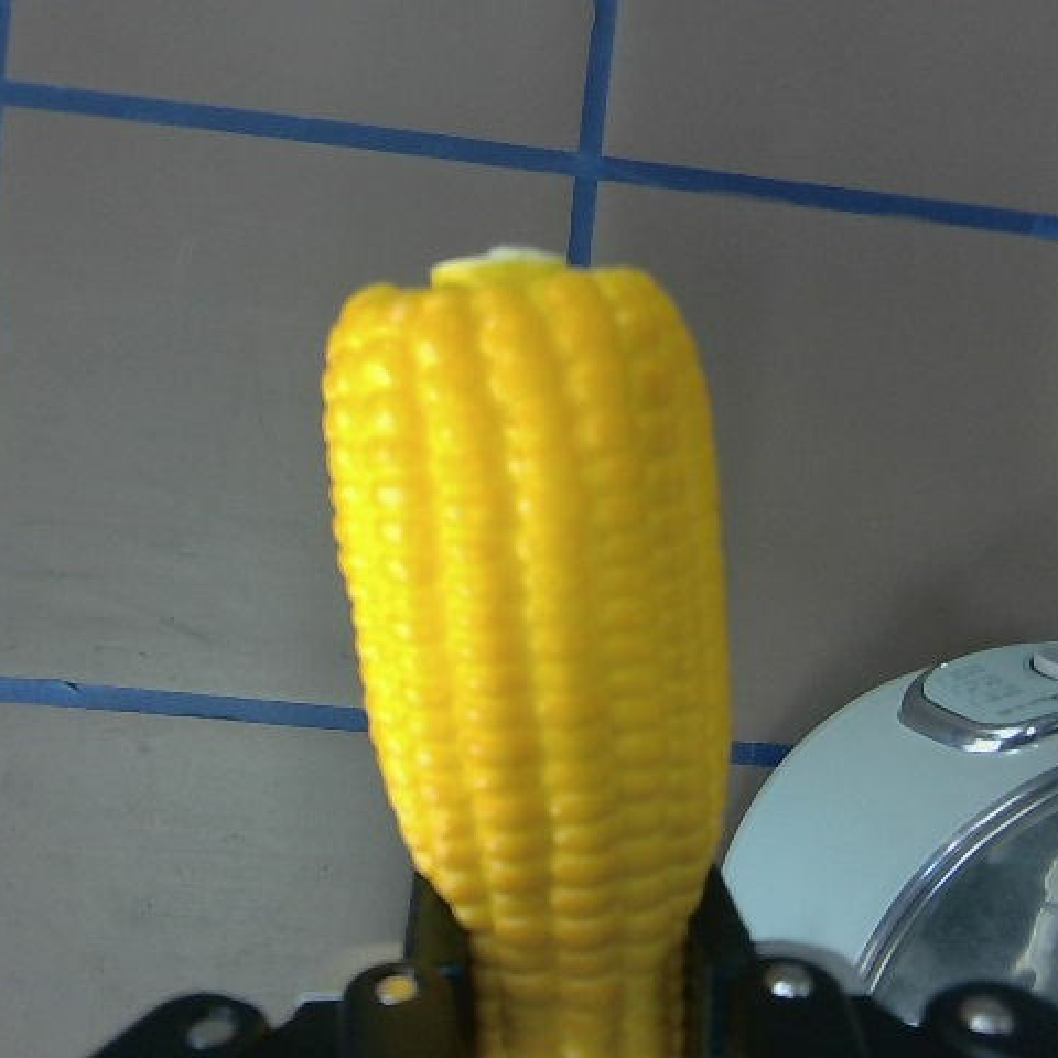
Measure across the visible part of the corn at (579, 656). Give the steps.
Actual span ~ 4.6 cm
Endpoints: (363, 677), (727, 642)
Span in pixels = sqrt((727 - 363)**2 + (677 - 642)**2) = 366 px
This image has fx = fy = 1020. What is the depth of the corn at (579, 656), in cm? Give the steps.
Depth = focal length * actual span / span in pixels = 1020 * 4.6 / 366 = 12.8 cm
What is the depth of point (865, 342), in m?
0.43
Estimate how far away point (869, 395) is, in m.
0.43
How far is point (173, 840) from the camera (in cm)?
42.7
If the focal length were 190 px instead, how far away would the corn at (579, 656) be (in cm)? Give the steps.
Depth = focal length * actual span / span in pixels = 190 * 4.6 / 366 = 2.4 cm
